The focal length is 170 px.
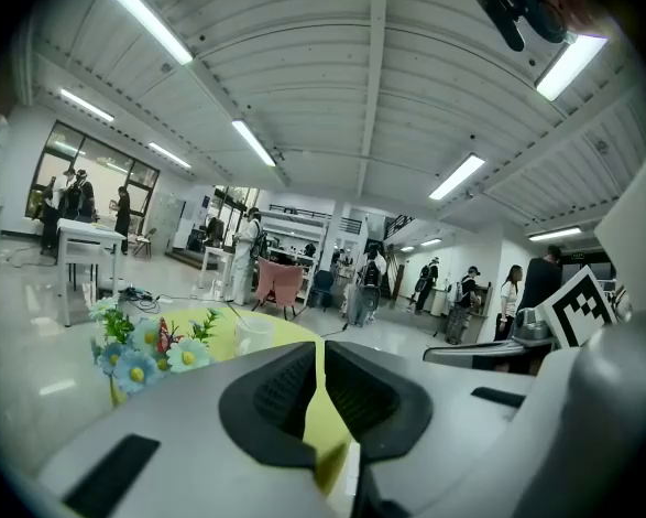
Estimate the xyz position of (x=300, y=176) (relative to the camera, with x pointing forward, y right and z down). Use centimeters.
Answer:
(413.6, -57.6, -217.9)

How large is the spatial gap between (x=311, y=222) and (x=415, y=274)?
3672mm

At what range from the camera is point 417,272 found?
16.202ft

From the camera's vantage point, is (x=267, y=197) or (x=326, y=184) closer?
(x=326, y=184)

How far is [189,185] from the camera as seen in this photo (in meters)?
4.219

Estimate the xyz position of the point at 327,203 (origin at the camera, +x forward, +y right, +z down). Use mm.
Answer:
(5052, 140, -1739)

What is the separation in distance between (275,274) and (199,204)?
4.583 meters

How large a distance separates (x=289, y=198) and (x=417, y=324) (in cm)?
524.3

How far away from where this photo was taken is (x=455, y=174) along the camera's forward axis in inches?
70.78

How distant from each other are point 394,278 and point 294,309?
3.224 metres

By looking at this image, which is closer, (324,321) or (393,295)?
(324,321)

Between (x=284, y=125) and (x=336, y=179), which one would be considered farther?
(x=336, y=179)

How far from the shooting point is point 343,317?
3302mm

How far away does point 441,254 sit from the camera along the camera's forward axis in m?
4.619

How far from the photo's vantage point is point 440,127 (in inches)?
61.70

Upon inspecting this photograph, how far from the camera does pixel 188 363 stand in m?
0.285

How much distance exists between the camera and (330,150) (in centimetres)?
279.8
